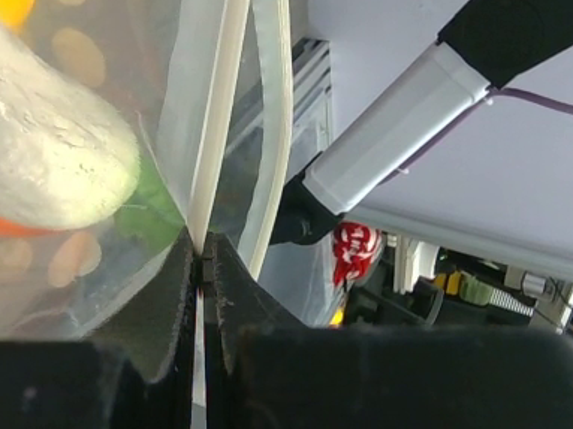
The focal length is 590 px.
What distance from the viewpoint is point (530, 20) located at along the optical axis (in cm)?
39.7

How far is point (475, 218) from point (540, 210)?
9.4cm

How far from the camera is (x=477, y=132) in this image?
0.825m

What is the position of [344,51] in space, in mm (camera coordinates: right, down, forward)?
(82, -233, 836)

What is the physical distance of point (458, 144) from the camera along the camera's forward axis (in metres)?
0.850

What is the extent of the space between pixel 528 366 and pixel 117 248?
0.502 feet

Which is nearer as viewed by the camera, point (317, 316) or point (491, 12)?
point (491, 12)

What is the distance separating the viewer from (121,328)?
0.083 m

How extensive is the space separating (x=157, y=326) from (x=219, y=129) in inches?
1.56

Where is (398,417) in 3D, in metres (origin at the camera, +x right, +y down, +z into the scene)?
(0.006, 0.011, 0.033)

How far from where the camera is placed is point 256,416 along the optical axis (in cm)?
3.6

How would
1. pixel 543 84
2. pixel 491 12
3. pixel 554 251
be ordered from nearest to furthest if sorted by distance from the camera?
pixel 491 12
pixel 543 84
pixel 554 251

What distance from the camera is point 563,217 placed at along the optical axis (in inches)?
33.85

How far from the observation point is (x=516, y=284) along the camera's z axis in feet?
3.721

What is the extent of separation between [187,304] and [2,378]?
0.062 m

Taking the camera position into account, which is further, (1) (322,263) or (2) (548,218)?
(1) (322,263)

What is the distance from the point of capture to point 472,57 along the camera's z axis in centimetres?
43.1

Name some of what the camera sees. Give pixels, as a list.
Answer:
- zipper (238, 23)
